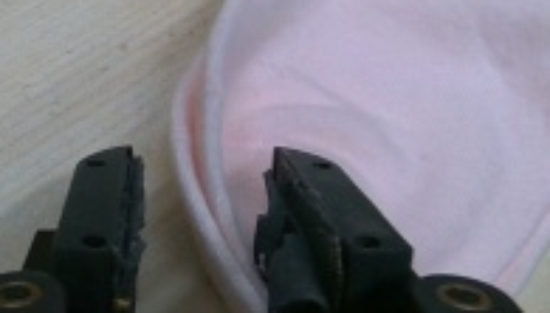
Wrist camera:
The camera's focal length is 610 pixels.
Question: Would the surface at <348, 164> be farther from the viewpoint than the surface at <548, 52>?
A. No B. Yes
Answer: A

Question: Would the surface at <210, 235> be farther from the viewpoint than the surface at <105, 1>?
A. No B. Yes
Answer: A

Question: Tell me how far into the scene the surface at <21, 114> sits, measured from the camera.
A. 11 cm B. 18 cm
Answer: A

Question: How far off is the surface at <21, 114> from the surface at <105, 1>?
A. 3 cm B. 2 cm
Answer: A

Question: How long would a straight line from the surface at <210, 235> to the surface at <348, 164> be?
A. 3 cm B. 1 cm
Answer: A

